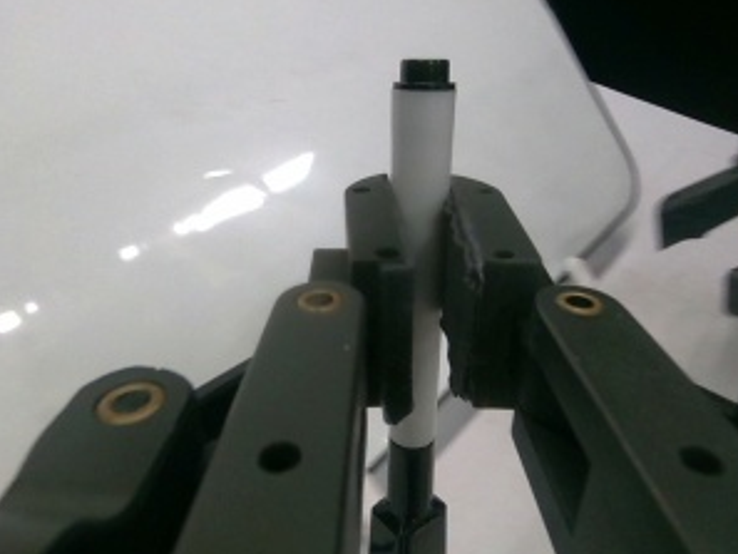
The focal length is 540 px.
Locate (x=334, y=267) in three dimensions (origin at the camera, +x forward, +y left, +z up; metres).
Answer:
(0.096, 0.006, 0.002)

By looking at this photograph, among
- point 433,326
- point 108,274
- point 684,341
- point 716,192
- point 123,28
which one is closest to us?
point 433,326

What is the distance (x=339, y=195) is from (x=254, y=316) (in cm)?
6.4

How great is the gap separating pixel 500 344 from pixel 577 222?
244 mm

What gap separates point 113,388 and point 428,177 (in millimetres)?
64

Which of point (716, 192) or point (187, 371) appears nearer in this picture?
point (187, 371)

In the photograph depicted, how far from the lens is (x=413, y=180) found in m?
0.102

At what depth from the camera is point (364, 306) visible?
0.077 m

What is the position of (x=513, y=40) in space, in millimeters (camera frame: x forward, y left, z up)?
(311, -84, 138)

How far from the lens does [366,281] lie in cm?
8.5

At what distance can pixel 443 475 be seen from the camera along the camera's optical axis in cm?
23.8

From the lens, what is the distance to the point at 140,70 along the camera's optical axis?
19.7 centimetres

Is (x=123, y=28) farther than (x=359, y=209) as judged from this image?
Yes

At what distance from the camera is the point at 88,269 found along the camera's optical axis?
0.571 feet

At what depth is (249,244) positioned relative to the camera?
20.4 centimetres

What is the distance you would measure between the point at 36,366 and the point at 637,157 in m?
0.447

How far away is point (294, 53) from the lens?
9.17 inches

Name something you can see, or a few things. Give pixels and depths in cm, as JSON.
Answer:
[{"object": "marker", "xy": [421, 172], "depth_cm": 10.1}]
